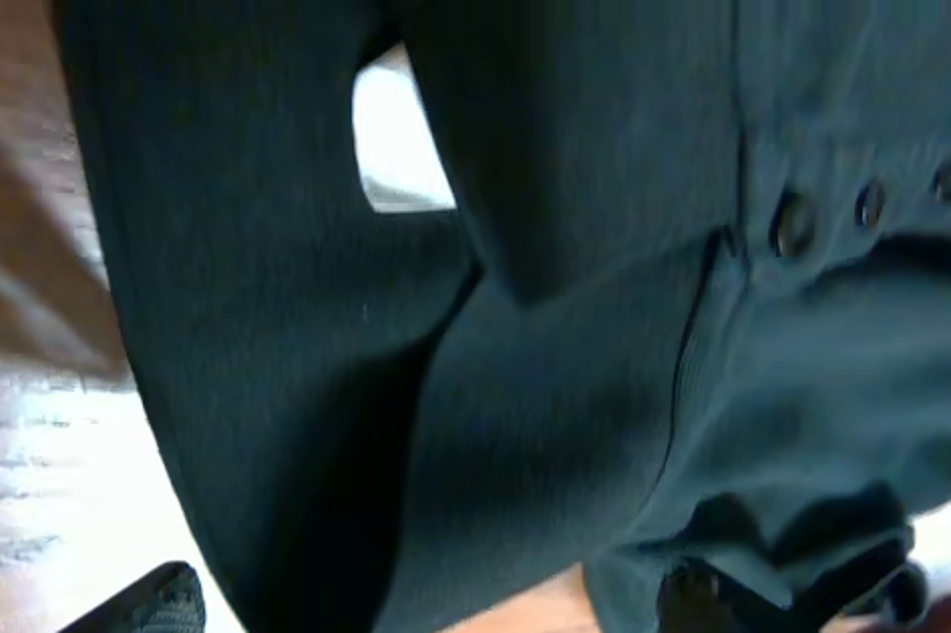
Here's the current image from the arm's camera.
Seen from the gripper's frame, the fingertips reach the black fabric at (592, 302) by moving three centimetres right, two centimetres up and six centimetres forward.
